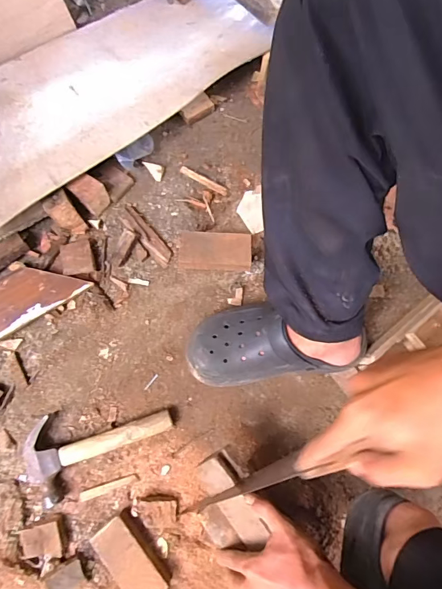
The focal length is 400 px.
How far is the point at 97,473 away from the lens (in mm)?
615

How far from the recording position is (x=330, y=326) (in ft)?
1.70

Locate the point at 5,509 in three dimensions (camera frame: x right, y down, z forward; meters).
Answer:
(-0.319, 0.318, 0.593)

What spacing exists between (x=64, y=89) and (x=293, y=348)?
585 mm

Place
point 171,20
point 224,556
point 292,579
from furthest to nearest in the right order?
point 171,20 → point 224,556 → point 292,579

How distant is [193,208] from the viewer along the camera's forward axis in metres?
0.72

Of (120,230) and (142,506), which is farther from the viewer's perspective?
(120,230)

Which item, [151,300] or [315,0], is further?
[151,300]

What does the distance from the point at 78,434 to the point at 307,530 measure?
0.38m

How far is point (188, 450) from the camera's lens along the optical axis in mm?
618

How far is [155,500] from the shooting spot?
0.60m

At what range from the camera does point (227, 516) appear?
1.659 feet

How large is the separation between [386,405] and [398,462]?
3.7 centimetres

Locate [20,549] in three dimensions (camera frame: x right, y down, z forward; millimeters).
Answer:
(-294, 374, 587)

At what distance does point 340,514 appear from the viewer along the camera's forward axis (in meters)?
0.59

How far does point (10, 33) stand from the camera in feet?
2.34

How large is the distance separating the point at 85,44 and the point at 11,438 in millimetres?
696

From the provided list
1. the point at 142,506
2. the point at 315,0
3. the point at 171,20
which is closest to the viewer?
the point at 315,0

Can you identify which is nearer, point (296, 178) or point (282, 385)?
point (296, 178)

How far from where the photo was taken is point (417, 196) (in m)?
0.34

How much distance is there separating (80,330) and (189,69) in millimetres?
501

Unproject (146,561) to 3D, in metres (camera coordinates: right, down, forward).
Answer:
(-0.106, 0.379, 0.570)

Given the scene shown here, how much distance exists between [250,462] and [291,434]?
0.285 feet
